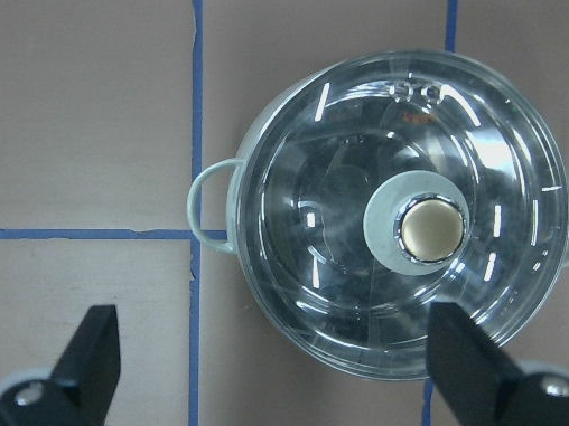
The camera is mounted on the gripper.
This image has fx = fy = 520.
Q: How far is the beige knob at pixel x=432, y=226 from the end effector fingertips in inches? Roughly is fine.
A: Around 7 inches to the beige knob at pixel x=432, y=226.
